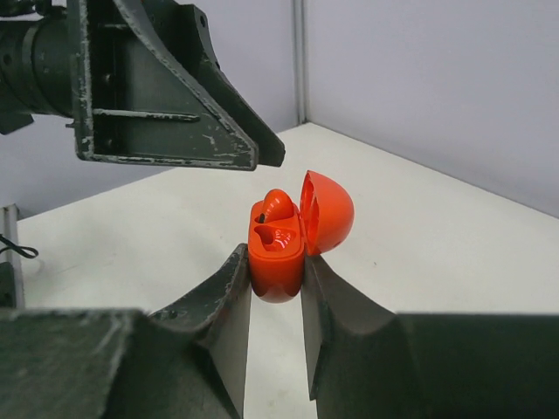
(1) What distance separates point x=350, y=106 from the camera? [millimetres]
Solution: 829 mm
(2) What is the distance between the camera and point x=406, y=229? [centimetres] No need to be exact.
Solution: 53 cm
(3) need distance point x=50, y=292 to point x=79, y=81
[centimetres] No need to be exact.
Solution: 42 cm
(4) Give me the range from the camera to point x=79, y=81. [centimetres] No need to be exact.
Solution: 16 cm
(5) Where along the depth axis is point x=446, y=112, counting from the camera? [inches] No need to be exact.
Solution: 25 in
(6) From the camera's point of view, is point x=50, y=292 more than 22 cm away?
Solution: Yep
